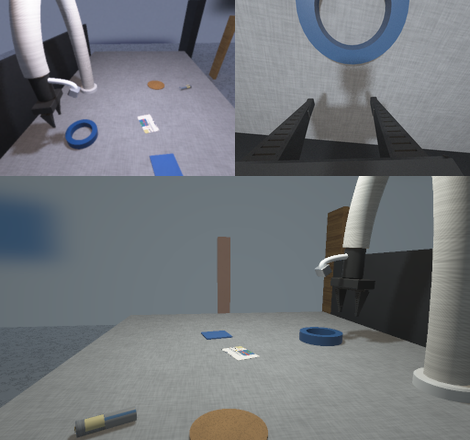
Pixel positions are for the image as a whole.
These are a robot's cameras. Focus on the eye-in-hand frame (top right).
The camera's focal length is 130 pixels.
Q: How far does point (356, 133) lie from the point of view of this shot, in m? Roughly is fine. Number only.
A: 0.26
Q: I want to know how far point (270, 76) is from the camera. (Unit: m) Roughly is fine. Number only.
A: 0.19
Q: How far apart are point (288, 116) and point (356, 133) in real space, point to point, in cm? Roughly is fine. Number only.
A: 13
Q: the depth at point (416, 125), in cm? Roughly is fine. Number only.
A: 25
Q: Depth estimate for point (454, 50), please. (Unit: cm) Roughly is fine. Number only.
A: 18
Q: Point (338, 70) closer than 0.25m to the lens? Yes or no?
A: Yes
